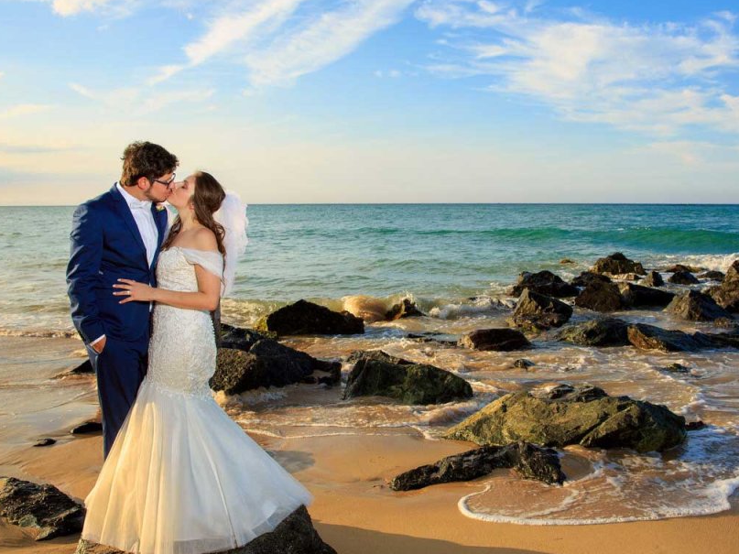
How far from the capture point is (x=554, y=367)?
10832mm

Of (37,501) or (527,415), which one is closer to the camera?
(37,501)

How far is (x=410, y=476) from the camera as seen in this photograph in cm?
575

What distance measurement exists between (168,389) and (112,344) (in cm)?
42

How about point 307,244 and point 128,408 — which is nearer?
point 128,408

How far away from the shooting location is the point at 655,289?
18004 mm

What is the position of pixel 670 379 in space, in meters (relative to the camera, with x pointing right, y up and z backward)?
(4.40, -1.50, -9.69)

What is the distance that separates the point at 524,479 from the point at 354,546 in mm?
1797

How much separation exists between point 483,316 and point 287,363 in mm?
8151

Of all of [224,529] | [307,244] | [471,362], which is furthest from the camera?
[307,244]

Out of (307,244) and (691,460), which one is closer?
(691,460)

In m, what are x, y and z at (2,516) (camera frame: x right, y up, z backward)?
(-2.53, -1.67, -5.08)

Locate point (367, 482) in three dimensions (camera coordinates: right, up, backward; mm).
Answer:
(-7, -1767, -5965)

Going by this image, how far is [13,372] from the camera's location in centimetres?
1116

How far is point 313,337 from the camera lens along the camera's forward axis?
1432 cm

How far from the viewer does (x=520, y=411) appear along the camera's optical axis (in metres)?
6.92

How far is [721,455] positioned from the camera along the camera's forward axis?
248 inches

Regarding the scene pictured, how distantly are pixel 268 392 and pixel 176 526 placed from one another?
538cm

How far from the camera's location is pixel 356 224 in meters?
67.8

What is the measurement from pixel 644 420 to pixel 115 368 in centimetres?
469

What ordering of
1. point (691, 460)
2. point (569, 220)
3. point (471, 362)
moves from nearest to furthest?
point (691, 460) < point (471, 362) < point (569, 220)

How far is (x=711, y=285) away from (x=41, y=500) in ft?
73.3

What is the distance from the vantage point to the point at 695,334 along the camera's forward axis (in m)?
12.4
